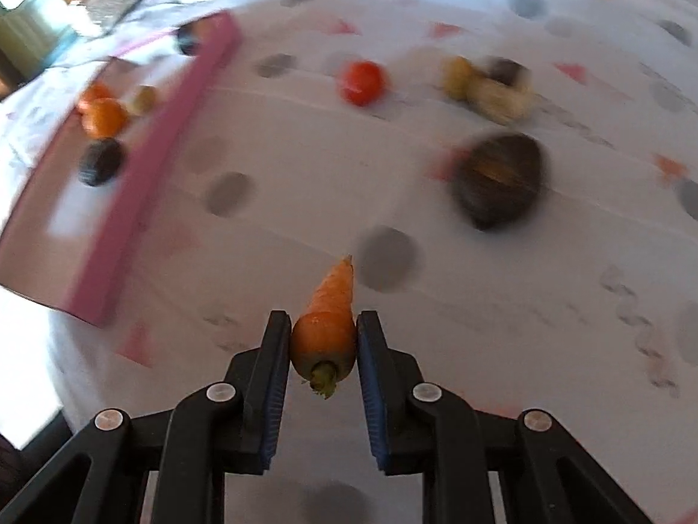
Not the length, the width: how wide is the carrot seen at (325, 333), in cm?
Something like 2 centimeters.
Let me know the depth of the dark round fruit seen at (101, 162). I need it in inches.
It's 10 inches away.
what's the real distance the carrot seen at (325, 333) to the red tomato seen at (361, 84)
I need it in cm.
Somewhere around 16 centimeters.
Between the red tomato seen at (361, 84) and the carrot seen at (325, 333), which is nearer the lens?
Closer: the carrot
